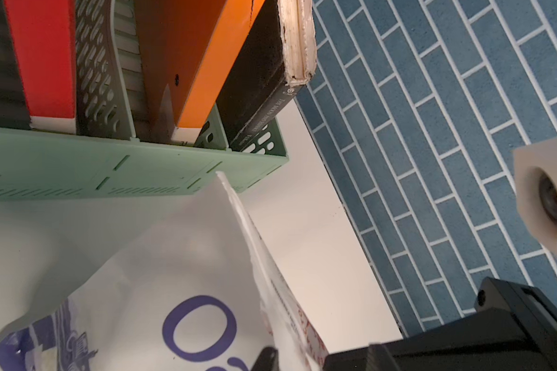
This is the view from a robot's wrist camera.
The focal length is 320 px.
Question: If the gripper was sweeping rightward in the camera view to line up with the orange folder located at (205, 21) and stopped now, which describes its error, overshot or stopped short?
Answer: Overshot.

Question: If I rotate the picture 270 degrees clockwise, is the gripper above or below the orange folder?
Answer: Above.

